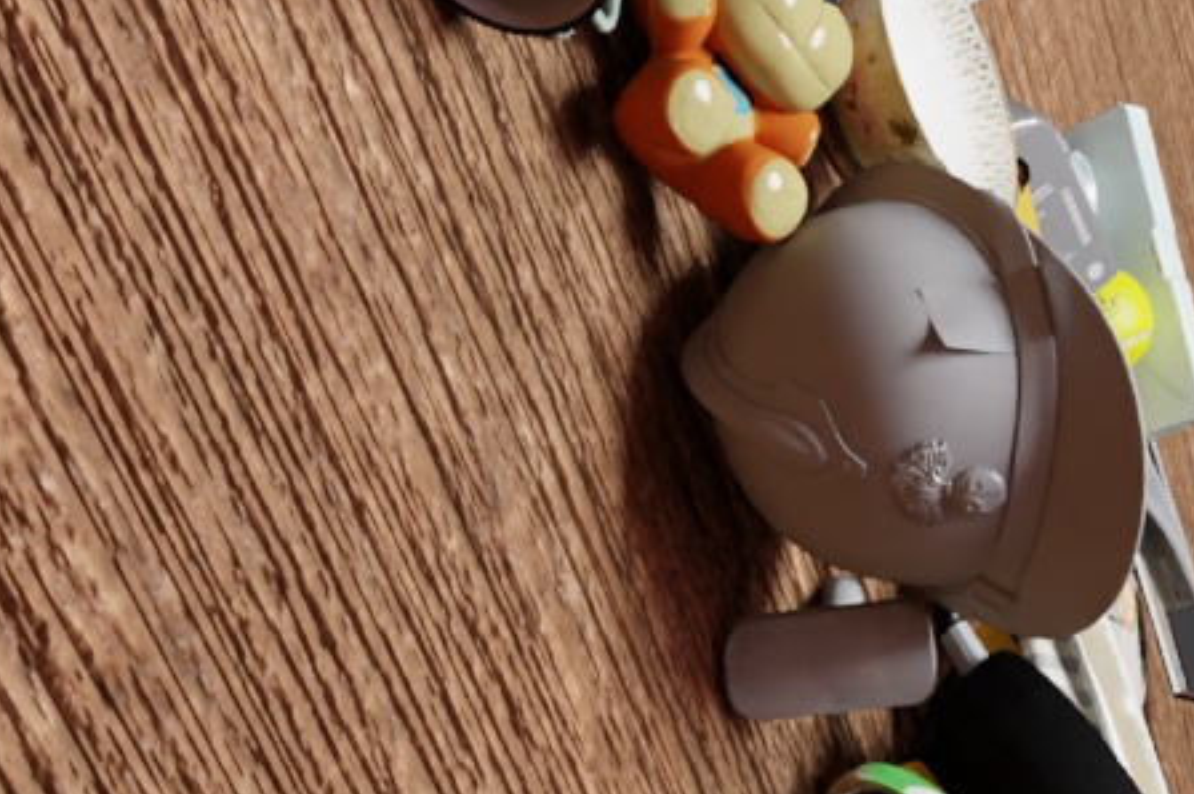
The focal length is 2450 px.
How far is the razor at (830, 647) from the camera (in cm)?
109.0
